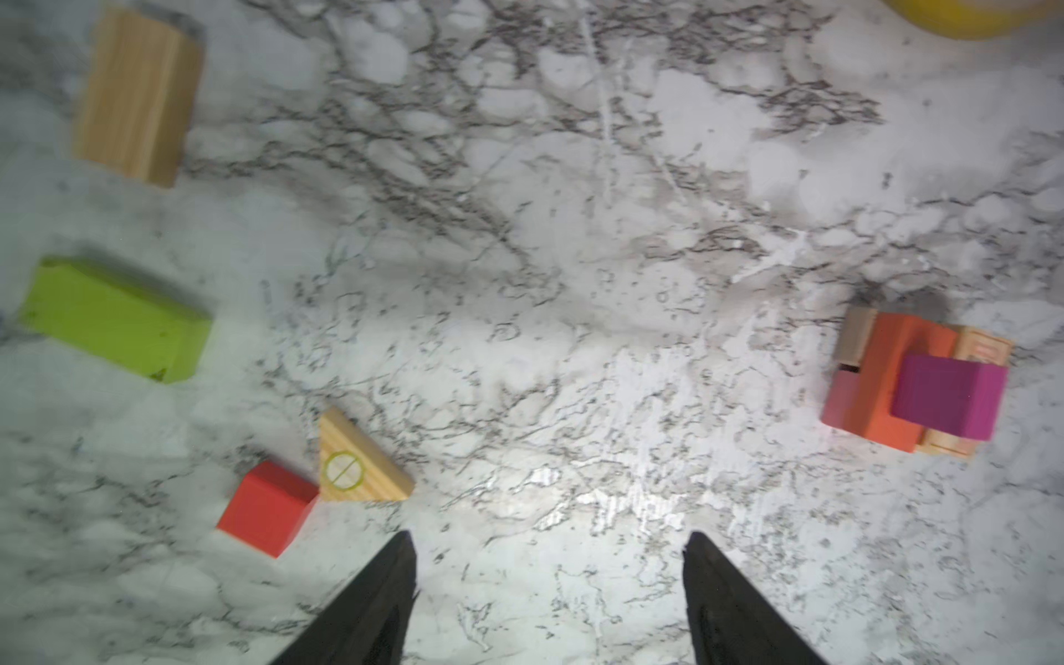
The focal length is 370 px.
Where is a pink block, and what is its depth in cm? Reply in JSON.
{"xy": [946, 394], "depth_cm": 15.9}
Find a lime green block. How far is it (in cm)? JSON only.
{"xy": [115, 319], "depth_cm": 15.9}
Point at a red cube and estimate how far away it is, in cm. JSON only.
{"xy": [267, 506], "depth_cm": 17.3}
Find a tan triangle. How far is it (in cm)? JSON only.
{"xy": [356, 466], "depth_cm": 17.6}
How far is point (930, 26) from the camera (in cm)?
19.1
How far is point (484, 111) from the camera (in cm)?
17.8
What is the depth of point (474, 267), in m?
0.185
